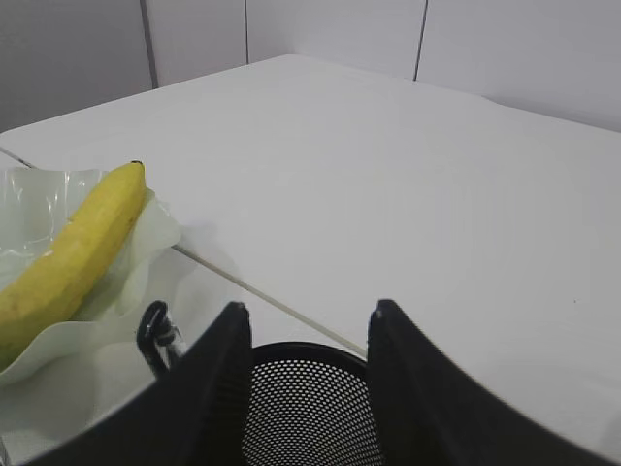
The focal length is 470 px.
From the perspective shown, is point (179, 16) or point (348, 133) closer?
point (348, 133)

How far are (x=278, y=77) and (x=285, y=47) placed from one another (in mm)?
197

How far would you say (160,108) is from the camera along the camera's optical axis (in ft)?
2.293

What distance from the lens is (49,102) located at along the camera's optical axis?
120.3 centimetres

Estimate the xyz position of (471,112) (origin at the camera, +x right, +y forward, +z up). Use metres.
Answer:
(0.246, 0.741, 0.159)

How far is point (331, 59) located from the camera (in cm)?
97.0

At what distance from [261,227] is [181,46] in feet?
3.163

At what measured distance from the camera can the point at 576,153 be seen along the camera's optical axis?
0.617 meters

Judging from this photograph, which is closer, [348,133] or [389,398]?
[389,398]

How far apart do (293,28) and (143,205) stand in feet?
2.406

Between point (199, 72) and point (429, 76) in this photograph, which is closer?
point (429, 76)

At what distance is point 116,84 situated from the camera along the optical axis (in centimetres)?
130.2

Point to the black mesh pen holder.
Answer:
[310, 408]

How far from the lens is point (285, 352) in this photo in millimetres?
186

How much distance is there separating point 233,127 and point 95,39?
78.3 cm

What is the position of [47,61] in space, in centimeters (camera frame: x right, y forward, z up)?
(-64.1, 116.0, 37.0)

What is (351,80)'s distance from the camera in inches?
34.07

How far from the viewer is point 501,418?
6.9 centimetres
